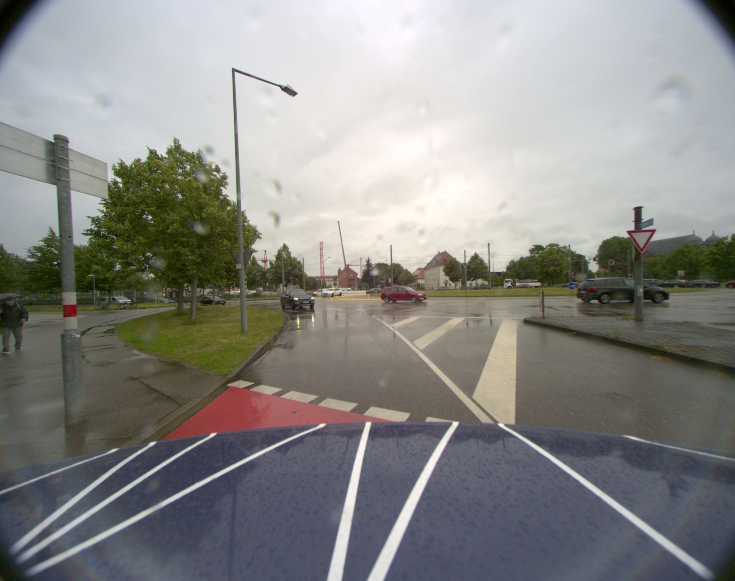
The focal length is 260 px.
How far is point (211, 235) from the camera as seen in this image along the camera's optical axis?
44.7ft

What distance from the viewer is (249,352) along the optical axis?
22.7 ft

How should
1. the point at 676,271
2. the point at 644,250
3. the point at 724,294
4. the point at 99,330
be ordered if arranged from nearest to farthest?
the point at 644,250, the point at 99,330, the point at 724,294, the point at 676,271

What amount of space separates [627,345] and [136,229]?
18.4 m

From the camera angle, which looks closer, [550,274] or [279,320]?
[279,320]

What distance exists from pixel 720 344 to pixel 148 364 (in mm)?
13113

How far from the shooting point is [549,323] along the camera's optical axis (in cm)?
910

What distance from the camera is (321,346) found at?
25.5 ft

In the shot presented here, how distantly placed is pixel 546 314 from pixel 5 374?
1536cm

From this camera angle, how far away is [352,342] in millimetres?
8092

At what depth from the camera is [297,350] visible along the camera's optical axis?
7.46 m

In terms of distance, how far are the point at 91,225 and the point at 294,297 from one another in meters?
13.2

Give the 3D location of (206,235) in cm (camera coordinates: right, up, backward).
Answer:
(-807, 287, -1282)

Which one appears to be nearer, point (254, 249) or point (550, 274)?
point (254, 249)

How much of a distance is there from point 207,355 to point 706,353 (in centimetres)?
1092

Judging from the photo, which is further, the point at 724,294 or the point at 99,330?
the point at 724,294

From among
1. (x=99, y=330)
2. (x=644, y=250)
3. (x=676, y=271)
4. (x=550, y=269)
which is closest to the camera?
(x=644, y=250)

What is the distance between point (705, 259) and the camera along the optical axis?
4654cm

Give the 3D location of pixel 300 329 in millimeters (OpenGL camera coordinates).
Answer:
(-2974, -1576, -11216)

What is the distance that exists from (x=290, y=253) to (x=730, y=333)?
72925mm

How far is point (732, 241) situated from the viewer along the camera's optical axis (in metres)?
44.9

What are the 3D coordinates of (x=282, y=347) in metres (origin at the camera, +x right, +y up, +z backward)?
(-2.66, -1.66, -7.91)

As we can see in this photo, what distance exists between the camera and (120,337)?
422 inches
